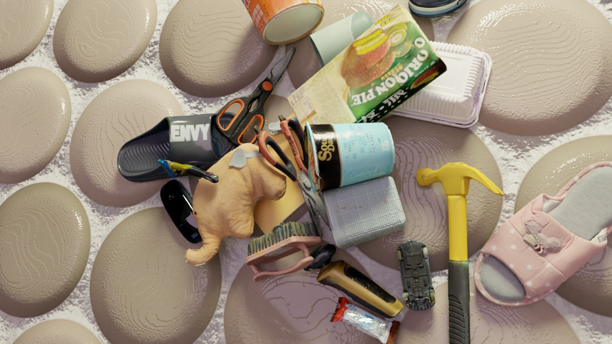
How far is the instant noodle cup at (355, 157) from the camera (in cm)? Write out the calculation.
Edges: (307, 157), (394, 157)
True size ≈ 13.0 cm
Size in the image = 394 − 307 = 87 px
Focal length ≈ 440 px
Depth = focal length × true size / size in the image = 440 × 13.0 / 87 = 65.7 cm
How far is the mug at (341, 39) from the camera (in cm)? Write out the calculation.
Edges: (317, 56), (368, 13)
True size ≈ 11.8 cm
Size in the image = √((368 − 317)² + (56 − 13)²) = 67 px
Depth = focal length × true size / size in the image = 440 × 11.8 / 67 = 77.5 cm
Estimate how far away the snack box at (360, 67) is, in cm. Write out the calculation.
Edges: (301, 123), (423, 32)
True size ≈ 24.5 cm
Size in the image = √((423 − 301)² + (123 − 32)²) = 152 px
Depth = focal length × true size / size in the image = 440 × 24.5 / 152 = 70.9 cm
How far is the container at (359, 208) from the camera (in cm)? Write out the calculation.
Edges: (329, 223), (401, 202)
True size ≈ 11.8 cm
Size in the image = √((401 − 329)² + (223 − 202)²) = 75 px
Depth = focal length × true size / size in the image = 440 × 11.8 / 75 = 69.2 cm
